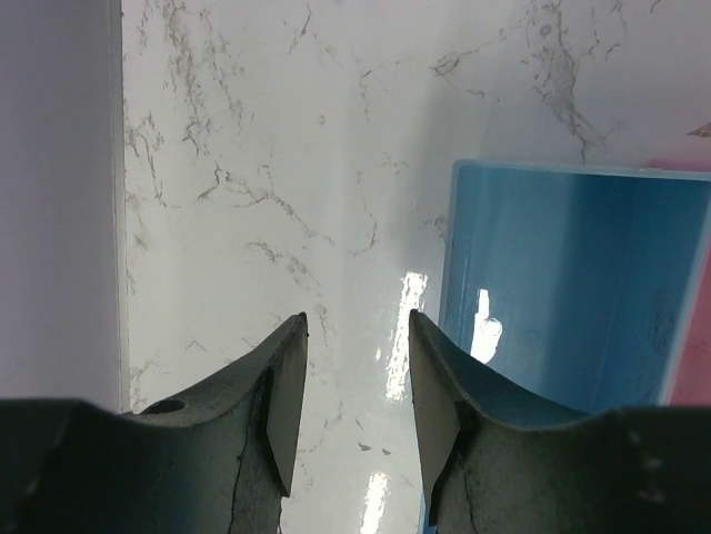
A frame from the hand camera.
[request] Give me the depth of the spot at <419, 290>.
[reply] 22.9 cm.
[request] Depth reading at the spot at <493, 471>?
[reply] 5.5 cm.
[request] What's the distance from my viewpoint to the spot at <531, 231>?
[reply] 20.5 cm.
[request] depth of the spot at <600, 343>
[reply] 21.0 cm.
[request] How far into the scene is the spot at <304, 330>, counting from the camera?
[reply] 13.9 cm.
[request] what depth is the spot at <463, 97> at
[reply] 19.9 cm.
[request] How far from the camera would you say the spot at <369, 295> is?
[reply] 23.7 cm.
